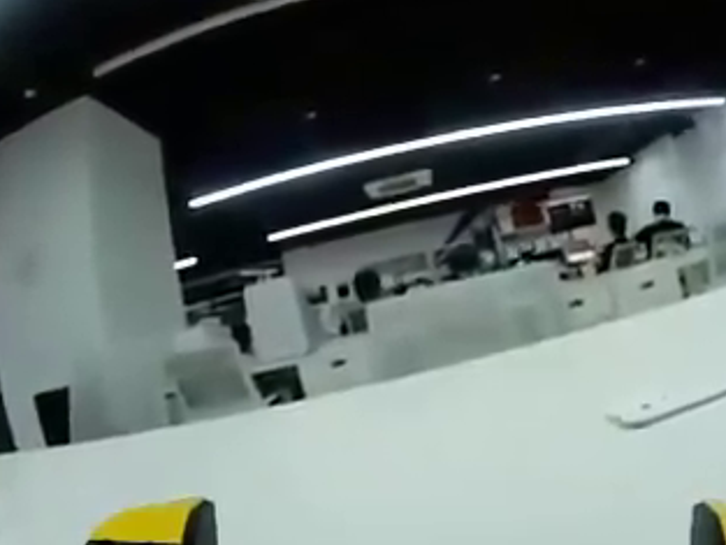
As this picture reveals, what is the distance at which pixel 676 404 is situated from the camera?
0.389 meters

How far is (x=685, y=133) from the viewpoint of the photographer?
15.135ft

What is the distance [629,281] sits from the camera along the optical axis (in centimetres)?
244.1

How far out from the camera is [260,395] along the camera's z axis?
2.461m

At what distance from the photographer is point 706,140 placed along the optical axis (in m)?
4.308

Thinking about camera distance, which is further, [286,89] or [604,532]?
[286,89]

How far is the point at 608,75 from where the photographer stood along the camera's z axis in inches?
153.44

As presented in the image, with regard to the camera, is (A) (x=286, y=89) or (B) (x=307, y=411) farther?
(A) (x=286, y=89)

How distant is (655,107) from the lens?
4.244 metres

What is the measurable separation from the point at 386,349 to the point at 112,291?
236.4 cm

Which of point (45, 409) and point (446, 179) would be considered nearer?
point (45, 409)

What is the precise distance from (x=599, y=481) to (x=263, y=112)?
13.065 ft

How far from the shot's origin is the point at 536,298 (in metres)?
1.074

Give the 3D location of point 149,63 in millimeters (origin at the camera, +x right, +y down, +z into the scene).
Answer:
(-1522, -1435, 2961)

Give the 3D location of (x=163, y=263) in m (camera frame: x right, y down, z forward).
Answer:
(-1.522, -0.088, 3.521)

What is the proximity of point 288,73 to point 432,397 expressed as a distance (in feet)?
10.602

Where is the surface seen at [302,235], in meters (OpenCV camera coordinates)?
(-0.599, -0.367, 4.832)

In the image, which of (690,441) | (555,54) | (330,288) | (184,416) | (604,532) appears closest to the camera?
(604,532)

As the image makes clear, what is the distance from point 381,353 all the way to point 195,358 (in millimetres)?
1588

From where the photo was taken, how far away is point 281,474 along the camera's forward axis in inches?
22.20

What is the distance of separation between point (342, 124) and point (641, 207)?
11.648 feet

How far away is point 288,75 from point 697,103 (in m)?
4.091

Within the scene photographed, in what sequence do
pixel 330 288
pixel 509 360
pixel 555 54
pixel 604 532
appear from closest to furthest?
pixel 604 532 < pixel 509 360 < pixel 555 54 < pixel 330 288
